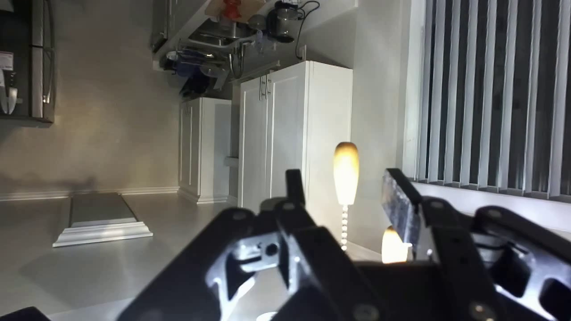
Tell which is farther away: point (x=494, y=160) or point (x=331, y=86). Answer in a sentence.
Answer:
Ranking point (x=494, y=160) and point (x=331, y=86) by depth, the farther comes out as point (x=331, y=86).
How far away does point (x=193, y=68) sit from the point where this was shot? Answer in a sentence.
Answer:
Judging by eye, point (x=193, y=68) is 3.18 meters from the camera.
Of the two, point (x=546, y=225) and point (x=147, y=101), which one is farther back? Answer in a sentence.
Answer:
Comparing point (x=147, y=101) and point (x=546, y=225), the more distant object is point (x=147, y=101).
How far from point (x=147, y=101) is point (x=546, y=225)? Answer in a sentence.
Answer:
The straight-line distance between point (x=546, y=225) and point (x=147, y=101) is 3.39 meters.
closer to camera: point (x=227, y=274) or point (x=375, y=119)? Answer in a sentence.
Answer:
Between point (x=375, y=119) and point (x=227, y=274), the nearer to the camera turns out to be point (x=227, y=274).
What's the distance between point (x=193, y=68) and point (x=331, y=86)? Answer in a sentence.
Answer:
The vector from point (x=193, y=68) to point (x=331, y=86) has a length of 1.77 meters.
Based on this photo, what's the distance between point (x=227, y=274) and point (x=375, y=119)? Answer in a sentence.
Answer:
A string stretched from point (x=227, y=274) to point (x=375, y=119) would measure 1.82 meters.
